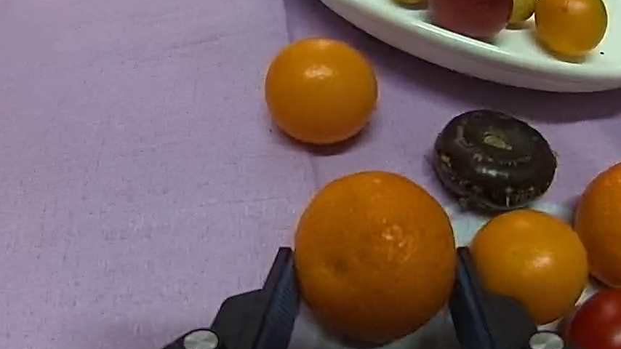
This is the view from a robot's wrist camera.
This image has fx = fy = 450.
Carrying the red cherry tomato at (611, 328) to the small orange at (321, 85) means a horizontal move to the left in the frame.
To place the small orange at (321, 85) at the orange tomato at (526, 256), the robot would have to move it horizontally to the right in the image.
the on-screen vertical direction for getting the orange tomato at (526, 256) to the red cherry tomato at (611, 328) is down
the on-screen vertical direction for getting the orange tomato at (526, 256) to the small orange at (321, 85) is up
